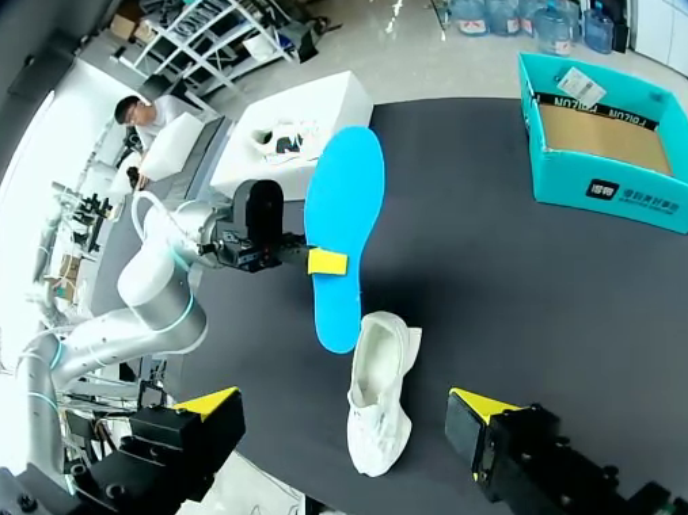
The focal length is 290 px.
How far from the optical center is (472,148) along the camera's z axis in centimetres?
54.0

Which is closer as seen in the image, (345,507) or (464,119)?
(345,507)

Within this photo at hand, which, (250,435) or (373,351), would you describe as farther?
(250,435)

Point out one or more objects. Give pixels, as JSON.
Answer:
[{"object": "shoe", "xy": [379, 392]}, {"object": "teal shoebox", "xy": [609, 147]}]

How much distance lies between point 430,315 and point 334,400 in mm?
249

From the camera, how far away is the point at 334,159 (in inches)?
11.32

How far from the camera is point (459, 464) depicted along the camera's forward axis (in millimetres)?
358

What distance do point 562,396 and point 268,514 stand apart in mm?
1825

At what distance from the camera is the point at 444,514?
32.6cm

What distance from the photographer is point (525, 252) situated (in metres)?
0.431

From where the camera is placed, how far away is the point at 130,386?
1457 mm

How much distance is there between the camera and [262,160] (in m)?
0.829

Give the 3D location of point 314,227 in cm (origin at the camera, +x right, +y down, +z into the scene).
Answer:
(-3.3, -3.4, 31.4)

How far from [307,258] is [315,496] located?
20.35 inches

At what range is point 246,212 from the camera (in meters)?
0.313

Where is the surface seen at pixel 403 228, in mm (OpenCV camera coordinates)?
(118, -59, 557)

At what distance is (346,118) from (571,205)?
499 millimetres
